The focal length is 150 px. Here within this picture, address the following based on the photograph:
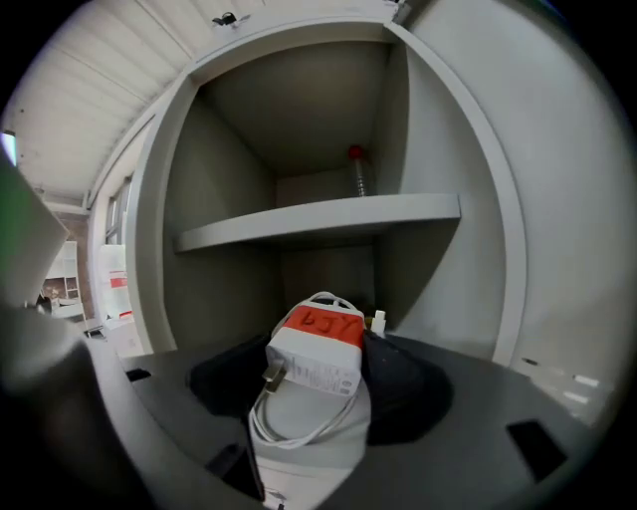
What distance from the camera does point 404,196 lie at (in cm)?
10.2

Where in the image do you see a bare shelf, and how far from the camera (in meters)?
(318, 221), 0.109 meters

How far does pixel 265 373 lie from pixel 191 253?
6.59 inches

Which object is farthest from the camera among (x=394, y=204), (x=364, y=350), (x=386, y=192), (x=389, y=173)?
(x=386, y=192)

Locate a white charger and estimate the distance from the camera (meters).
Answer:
(314,350), 0.074 meters

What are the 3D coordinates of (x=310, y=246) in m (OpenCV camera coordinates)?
(-0.025, -0.031, 0.460)

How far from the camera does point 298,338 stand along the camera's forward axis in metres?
0.082

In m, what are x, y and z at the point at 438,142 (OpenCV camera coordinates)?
(0.115, -0.109, 0.100)

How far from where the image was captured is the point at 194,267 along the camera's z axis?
0.157 metres

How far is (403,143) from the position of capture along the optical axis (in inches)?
6.35

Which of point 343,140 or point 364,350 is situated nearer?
point 364,350

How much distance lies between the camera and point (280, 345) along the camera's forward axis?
0.075m

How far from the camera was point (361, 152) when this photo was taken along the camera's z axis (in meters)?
0.324

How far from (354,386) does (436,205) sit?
0.138 metres

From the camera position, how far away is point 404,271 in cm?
22.3

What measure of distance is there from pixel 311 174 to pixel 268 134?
0.210 metres

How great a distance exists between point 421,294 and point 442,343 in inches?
2.66

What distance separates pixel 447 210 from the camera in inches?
3.81

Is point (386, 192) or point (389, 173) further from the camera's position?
point (386, 192)
